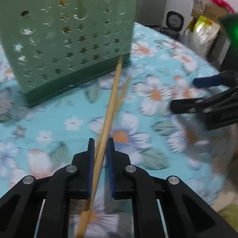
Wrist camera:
Query: Could you figure out which of the point at (x=192, y=36) and the green star-perforated plastic holder seen at (x=63, y=39) is farther away?
Result: the point at (x=192, y=36)
Query: closer to camera: the point at (x=36, y=10) or the point at (x=209, y=63)?
Result: the point at (x=36, y=10)
Query: Range to the point at (x=207, y=151)? Roughly is fine.
Result: approximately 14 centimeters
Query: camera to the point at (x=58, y=39) distance pls
Roughly is fine.
Result: approximately 12 centimeters
Query: Is the point at (x=94, y=219) farther from the camera than the point at (x=137, y=80), or is it the other way around?
Result: the point at (x=137, y=80)
